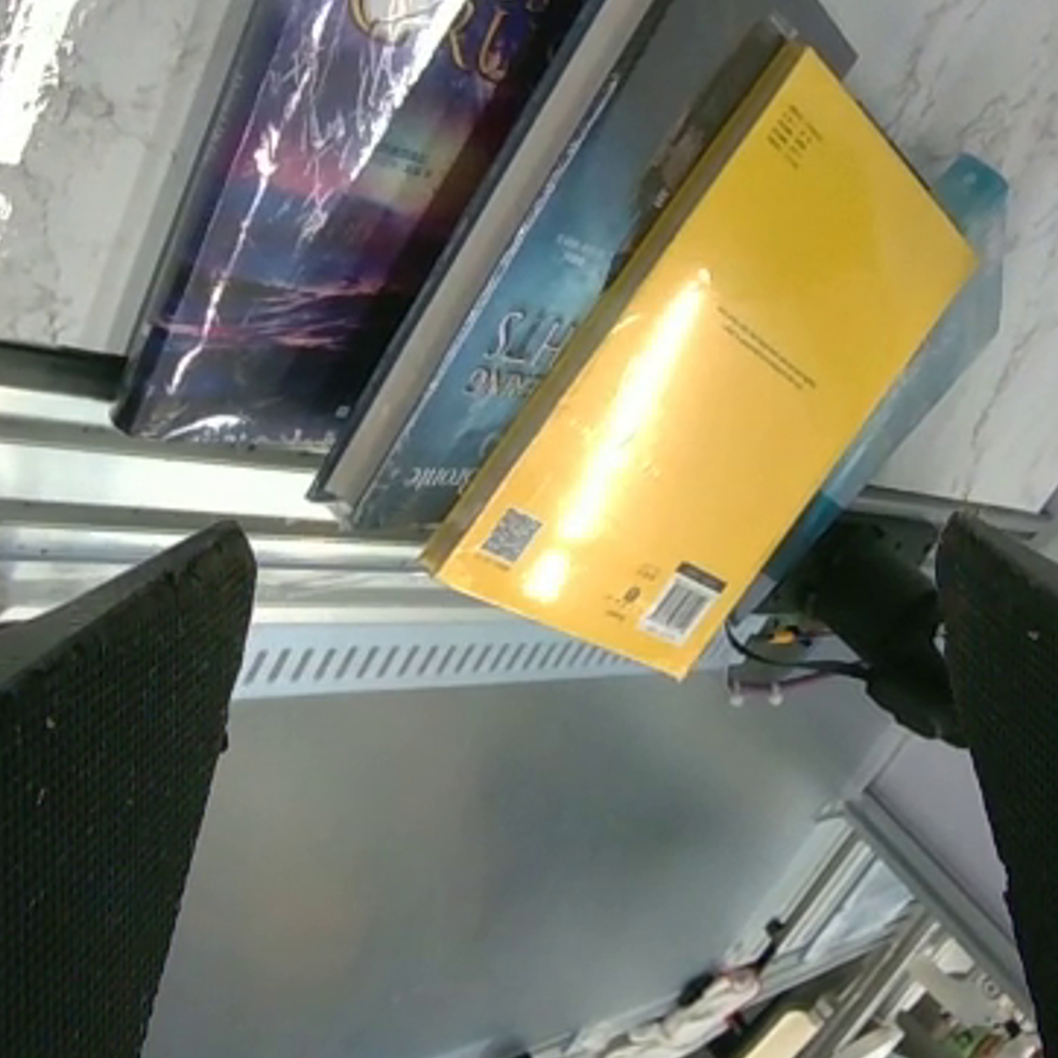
(1) Which direction, right or left, would you tug the yellow book to get it farther from the middle of the image?
Solution: Right
(2) Sorting detections by x descending, would the yellow book come after or before an object sitting exactly at the image centre?
Solution: Before
